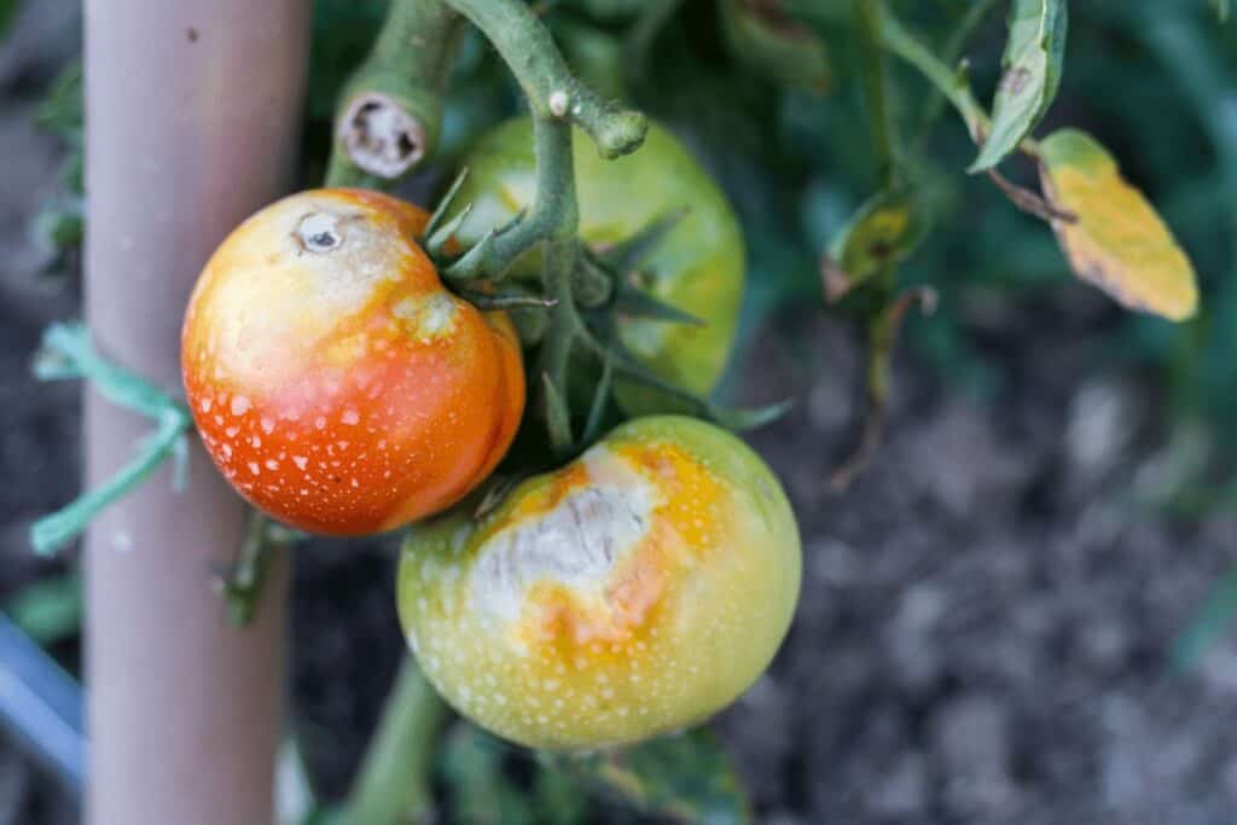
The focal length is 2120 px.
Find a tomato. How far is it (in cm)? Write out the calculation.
Pixel: (609, 590)
Opposite edges: (419, 661), (790, 520)
Apparent size = sqrt((790 - 419)**2 + (661 - 520)**2) = 397 px
True size ~ 6.9 cm
Distance = focal length * true size / apparent size = 2120 * 6.9 / 397 = 36.8 cm
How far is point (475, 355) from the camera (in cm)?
34.8
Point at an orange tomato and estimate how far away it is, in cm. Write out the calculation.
Pixel: (346, 367)
Opposite edges: (234, 231), (454, 501)
Apparent size = sqrt((454 - 234)**2 + (501 - 231)**2) = 348 px
True size ~ 5.7 cm
Distance = focal length * true size / apparent size = 2120 * 5.7 / 348 = 34.7 cm
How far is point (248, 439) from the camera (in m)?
0.347
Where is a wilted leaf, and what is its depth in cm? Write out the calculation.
Pixel: (1115, 230)
Opposite edges: (1047, 139), (1182, 319)
Apparent size = sqrt((1182 - 1047)**2 + (319 - 139)**2) = 225 px
True size ~ 4.4 cm
Distance = focal length * true size / apparent size = 2120 * 4.4 / 225 = 41.5 cm
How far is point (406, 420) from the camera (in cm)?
34.3
